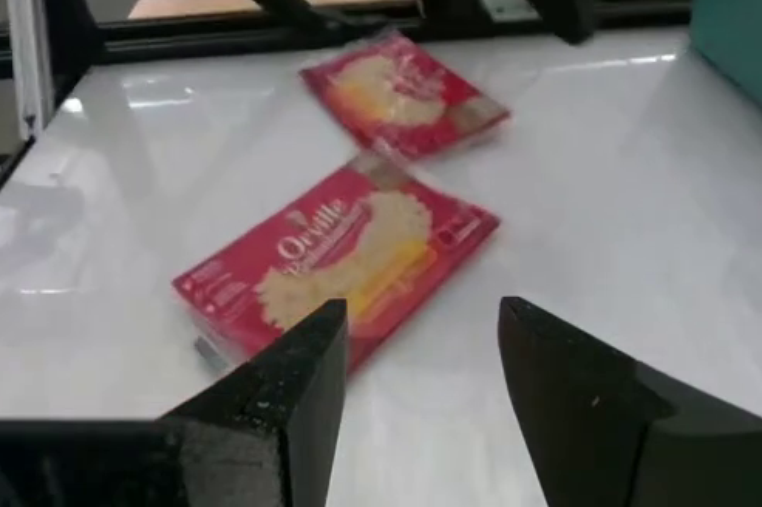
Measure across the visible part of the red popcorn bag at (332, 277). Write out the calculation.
Physical span ≈ 15.8 cm
Edge pixels: (220, 353), (452, 197)
Span in the image = √((452 - 220)² + (353 - 197)²) = 280 px
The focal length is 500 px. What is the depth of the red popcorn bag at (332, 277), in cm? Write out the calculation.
Distance = focal length · physical span / span in the image = 500 · 15.8 / 280 = 28.2 cm
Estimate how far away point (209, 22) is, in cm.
49.0
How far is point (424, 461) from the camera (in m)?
0.209
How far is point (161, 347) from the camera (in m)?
0.254
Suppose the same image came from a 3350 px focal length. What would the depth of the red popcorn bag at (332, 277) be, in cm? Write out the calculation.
Distance = focal length · physical span / span in the image = 3350 · 15.8 / 280 = 189.0 cm
